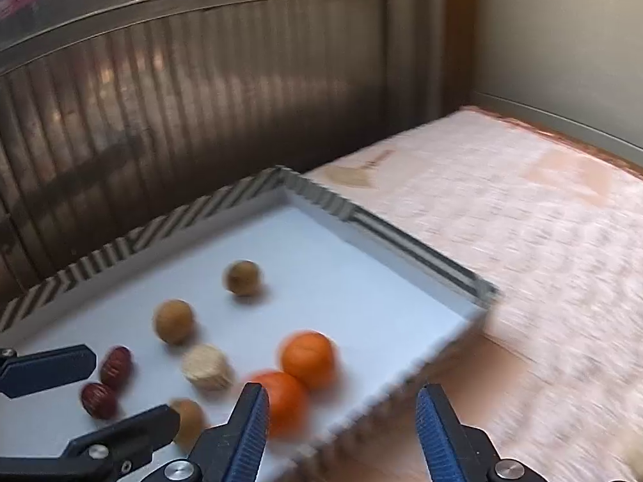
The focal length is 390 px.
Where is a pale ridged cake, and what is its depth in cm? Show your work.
Position in the image: (206, 367)
Edges: (188, 349), (229, 390)
Apparent size = sqrt((229 - 188)**2 + (390 - 349)**2) = 58 px
True size ~ 3.3 cm
Depth = focal length * true size / apparent size = 390 * 3.3 / 58 = 22.2 cm
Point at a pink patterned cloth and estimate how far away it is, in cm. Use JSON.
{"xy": [558, 257], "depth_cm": 29.1}
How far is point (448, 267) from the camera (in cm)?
23.7
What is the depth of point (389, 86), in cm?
60.6
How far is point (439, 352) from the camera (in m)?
0.185
